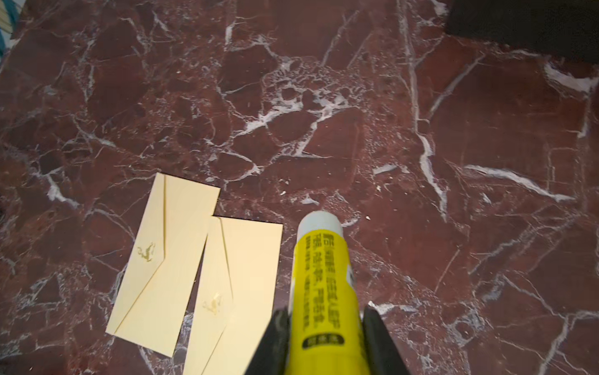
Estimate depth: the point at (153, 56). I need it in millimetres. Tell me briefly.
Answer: That's 502 millimetres.
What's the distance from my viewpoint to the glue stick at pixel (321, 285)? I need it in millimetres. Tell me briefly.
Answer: It's about 96 millimetres away.
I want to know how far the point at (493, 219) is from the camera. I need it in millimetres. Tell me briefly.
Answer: The camera is 344 millimetres from the point at (493, 219).
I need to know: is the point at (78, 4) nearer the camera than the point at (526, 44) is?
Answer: nope
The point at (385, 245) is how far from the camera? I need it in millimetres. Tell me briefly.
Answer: 372 millimetres from the camera.
